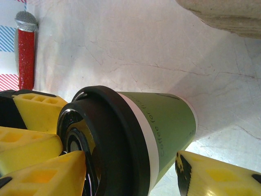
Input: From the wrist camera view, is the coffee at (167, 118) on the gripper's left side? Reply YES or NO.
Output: NO
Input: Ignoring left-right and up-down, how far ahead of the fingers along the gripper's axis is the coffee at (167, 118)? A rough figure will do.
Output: 3 cm
